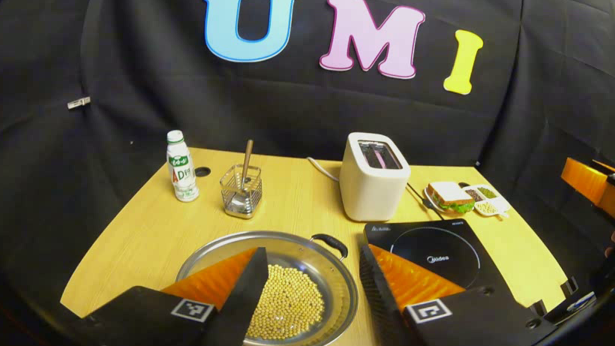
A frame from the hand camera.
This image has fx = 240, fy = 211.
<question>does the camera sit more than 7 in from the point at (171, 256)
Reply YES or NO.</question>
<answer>YES</answer>
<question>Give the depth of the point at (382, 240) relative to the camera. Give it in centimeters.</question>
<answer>44.5 cm</answer>
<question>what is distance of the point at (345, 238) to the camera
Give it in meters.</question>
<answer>0.528 m</answer>
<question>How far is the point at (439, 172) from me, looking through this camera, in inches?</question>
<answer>30.7 in</answer>
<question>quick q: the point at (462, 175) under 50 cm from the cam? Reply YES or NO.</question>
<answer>NO</answer>
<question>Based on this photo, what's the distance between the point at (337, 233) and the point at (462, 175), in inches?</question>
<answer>22.9 in</answer>
